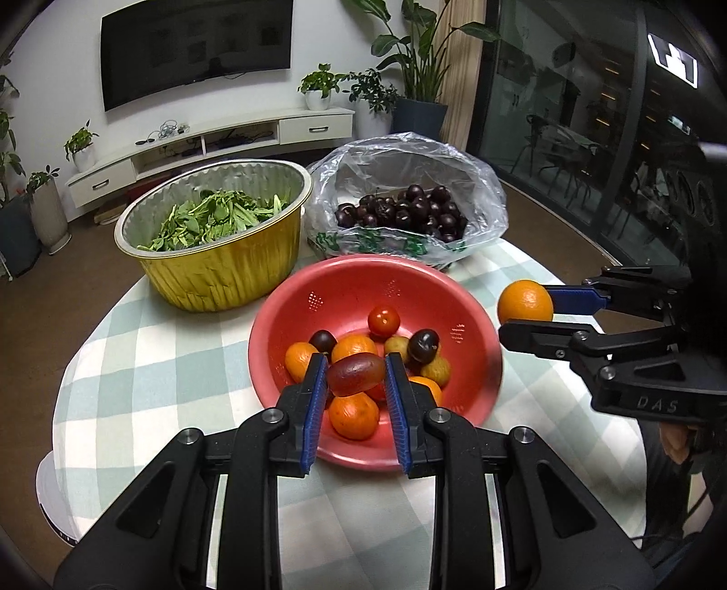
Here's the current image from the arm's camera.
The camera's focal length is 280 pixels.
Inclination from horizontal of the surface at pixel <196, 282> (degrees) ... 78
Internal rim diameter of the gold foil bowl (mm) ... 234
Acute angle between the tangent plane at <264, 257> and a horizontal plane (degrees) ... 82
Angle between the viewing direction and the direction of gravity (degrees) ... 45
